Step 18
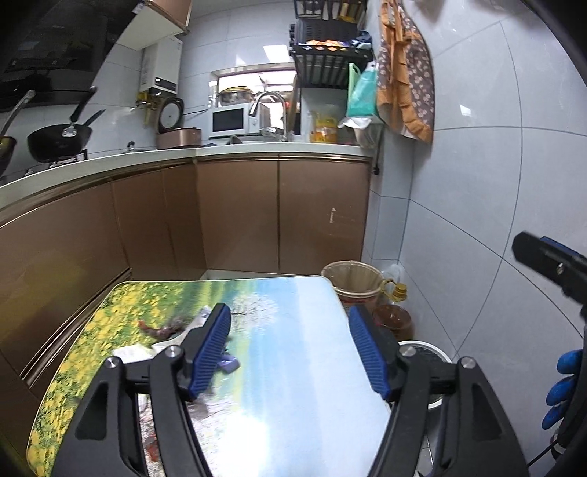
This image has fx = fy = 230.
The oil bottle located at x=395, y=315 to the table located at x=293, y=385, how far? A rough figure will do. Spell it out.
six hundred six millimetres
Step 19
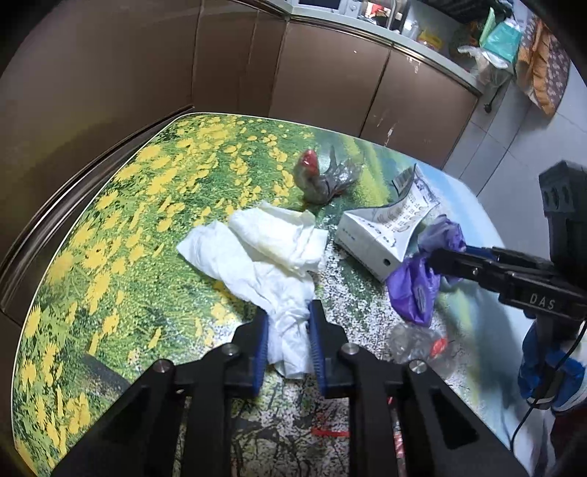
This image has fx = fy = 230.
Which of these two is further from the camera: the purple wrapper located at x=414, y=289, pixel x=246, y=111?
pixel x=246, y=111
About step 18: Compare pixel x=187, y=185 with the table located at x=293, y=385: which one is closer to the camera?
the table located at x=293, y=385
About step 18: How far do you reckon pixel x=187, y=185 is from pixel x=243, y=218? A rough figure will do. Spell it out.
three hundred forty-eight millimetres
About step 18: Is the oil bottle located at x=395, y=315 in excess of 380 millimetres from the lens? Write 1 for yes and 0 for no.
1
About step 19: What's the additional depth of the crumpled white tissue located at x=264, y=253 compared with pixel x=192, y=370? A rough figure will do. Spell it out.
sixty-two millimetres
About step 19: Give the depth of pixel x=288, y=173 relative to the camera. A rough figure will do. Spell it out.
two hundred thirty-two millimetres
